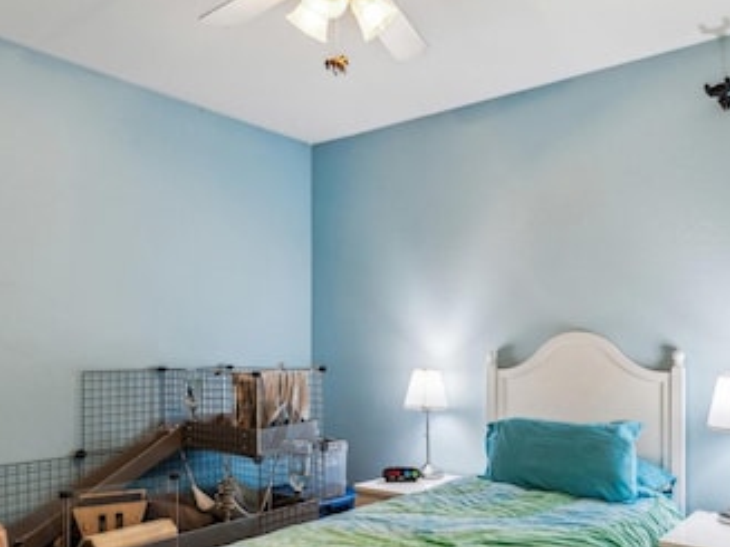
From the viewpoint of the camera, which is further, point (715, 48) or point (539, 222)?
point (539, 222)

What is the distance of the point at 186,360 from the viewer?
3.94m

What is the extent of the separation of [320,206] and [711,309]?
2681mm

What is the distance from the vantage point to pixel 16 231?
11.1 feet

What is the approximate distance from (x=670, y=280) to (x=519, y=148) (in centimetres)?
114

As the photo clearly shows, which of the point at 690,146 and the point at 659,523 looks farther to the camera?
the point at 690,146

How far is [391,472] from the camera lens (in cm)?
360

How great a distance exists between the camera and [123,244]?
3752mm

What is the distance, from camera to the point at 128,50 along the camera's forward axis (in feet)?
11.3

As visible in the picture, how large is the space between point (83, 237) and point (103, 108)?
0.68m

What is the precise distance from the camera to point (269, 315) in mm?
4405

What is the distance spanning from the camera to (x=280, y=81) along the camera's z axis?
373 centimetres

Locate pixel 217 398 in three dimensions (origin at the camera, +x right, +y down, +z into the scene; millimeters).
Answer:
(-838, 751, 4025)

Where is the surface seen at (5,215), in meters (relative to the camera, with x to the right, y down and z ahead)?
(-1.60, -0.24, 3.36)

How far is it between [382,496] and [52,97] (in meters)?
2.53

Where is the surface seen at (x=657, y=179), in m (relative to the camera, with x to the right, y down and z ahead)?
(1.43, -0.45, 3.12)

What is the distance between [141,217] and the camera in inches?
151

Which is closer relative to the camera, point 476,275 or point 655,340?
point 655,340

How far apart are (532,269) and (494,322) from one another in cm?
38

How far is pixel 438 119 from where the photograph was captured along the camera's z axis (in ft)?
13.4

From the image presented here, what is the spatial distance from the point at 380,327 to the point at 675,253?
1.91m

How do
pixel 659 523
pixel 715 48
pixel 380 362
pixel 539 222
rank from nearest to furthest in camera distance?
pixel 659 523 → pixel 715 48 → pixel 539 222 → pixel 380 362

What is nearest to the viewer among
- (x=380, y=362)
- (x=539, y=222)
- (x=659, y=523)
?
(x=659, y=523)
